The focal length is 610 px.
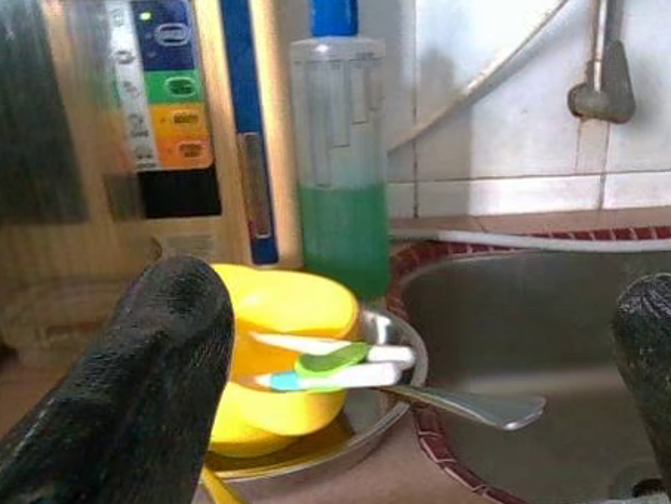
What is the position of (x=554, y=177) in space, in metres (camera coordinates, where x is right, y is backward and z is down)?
(0.219, -0.582, -0.075)

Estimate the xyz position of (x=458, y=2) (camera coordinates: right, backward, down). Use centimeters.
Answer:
(10.9, -52.6, -22.1)

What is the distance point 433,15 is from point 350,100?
0.699 ft

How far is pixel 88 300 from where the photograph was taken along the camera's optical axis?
396 mm

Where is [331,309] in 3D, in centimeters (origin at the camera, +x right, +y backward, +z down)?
(-0.2, -29.6, 2.8)

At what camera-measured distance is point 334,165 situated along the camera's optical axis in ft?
1.257

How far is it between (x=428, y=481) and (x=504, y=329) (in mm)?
311

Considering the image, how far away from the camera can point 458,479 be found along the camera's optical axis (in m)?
0.246

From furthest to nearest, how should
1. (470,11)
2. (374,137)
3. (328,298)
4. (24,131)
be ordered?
(470,11) → (374,137) → (24,131) → (328,298)

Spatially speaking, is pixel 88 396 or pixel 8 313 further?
pixel 8 313

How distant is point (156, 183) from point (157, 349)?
0.336m

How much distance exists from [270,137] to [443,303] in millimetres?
220

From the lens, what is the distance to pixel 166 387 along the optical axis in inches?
2.93

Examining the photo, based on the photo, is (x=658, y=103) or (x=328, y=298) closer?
(x=328, y=298)

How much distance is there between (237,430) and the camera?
0.232m

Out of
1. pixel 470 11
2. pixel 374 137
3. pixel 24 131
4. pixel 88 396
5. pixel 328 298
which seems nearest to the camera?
pixel 88 396

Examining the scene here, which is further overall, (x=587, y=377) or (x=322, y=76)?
(x=587, y=377)

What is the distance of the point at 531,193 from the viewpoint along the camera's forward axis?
0.586 metres

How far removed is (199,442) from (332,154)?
1.010 ft

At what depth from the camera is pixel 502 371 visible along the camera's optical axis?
0.545 m

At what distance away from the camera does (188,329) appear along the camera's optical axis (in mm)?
82

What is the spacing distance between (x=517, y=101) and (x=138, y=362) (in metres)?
0.545

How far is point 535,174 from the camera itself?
1.906 feet
